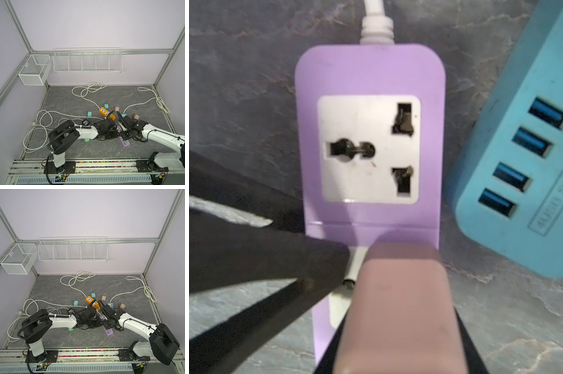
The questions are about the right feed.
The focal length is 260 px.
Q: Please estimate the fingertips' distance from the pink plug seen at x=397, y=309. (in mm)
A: About 39 millimeters.
